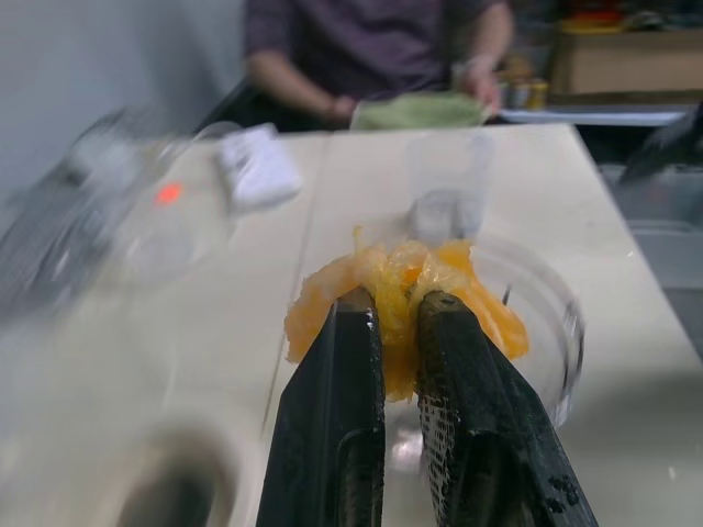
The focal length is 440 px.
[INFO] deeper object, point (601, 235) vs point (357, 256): point (601, 235)
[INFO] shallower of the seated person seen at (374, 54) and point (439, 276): point (439, 276)
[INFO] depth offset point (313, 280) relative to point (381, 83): -820 mm
